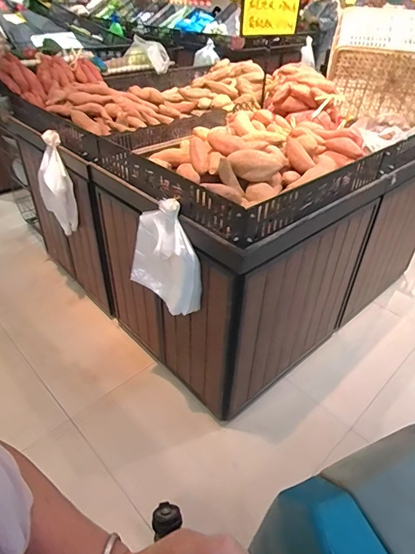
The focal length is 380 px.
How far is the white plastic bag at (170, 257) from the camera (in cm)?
121.2
